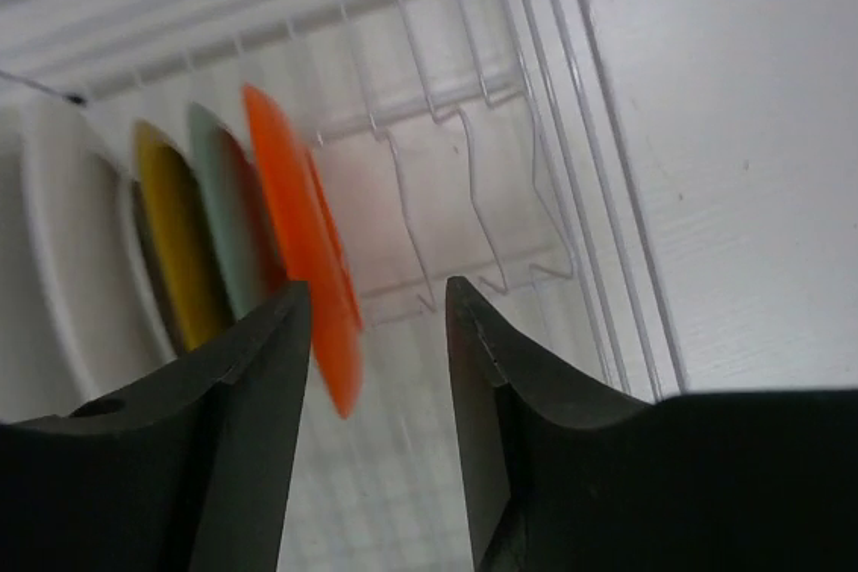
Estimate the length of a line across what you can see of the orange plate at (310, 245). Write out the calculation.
Real size ≈ 12.6 cm
Edges: (264, 94), (355, 399)
Apparent size = sqrt((355 - 264)^2 + (399 - 94)^2) = 318 px
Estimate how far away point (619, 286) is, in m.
0.33
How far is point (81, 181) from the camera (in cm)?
20.9
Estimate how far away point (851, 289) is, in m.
0.32
